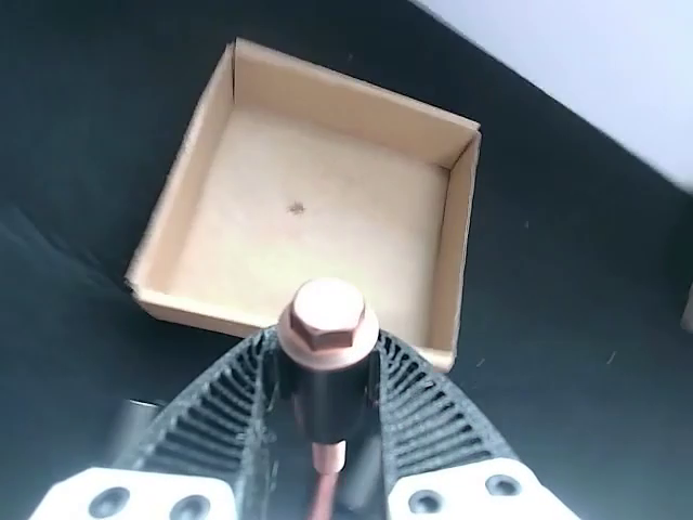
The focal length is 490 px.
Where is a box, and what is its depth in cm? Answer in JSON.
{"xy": [314, 217], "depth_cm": 29.6}
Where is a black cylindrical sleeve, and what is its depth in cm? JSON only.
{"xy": [322, 392], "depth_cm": 11.8}
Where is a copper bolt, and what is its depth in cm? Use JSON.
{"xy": [328, 311], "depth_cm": 11.1}
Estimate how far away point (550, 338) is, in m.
0.308
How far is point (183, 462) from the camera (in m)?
0.083
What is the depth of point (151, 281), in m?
0.233
